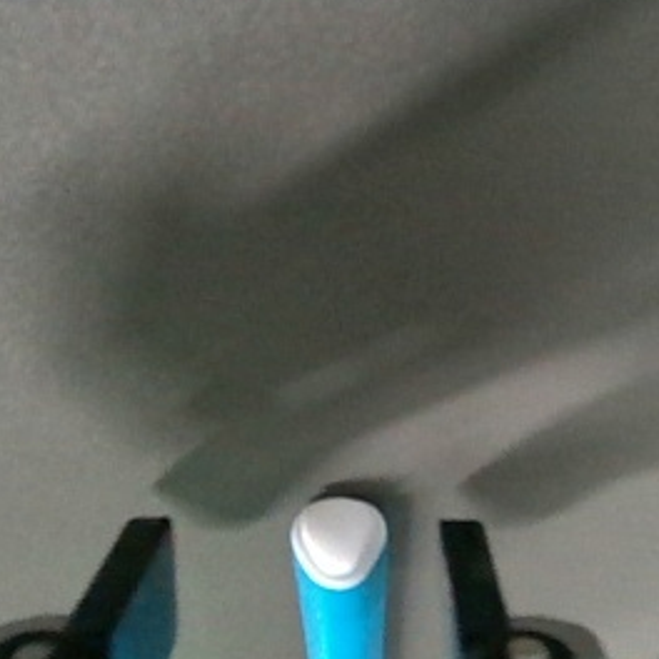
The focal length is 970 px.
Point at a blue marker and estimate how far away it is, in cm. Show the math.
Location: (335, 535)
Endpoints: (305, 644), (383, 644)
Span in the image = 383 - 305 = 78 px
True span ≈ 1.3 cm
Distance from the camera = focal length · true span / span in the image = 970 · 1.3 / 78 = 16.2 cm
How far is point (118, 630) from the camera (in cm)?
12.8
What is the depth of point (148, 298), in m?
0.117
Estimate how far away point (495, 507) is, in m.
0.156
